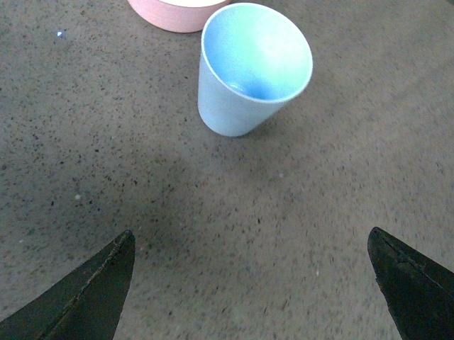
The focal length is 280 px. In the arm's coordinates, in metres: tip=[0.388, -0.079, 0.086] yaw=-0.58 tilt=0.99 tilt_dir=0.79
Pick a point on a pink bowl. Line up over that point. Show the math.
Pink bowl: at (175, 15)
Where the gripper would land: (186, 272)
Offset right in the image ≈ -0.034 m
Offset up in the image ≈ 0.206 m
Image right, in the arm's axes = (cos(yaw), sin(yaw)) = (cos(-0.58), sin(-0.58)) = (0.836, -0.548)
Image up, in the arm's axes = (-sin(yaw), cos(yaw)) = (0.548, 0.836)
Move = offset right · image right + offset up · image up = -0.034 · (0.836, -0.548) + 0.206 · (0.548, 0.836) = (0.084, 0.191) m
New position = tip + move = (0.388, -0.079) + (0.084, 0.191) = (0.472, 0.112) m
Distance to move = √(0.084² + 0.191²) = 0.209 m
Lined up before moving (within 0.02 m)? 0.209 ≥ 0.02, so no
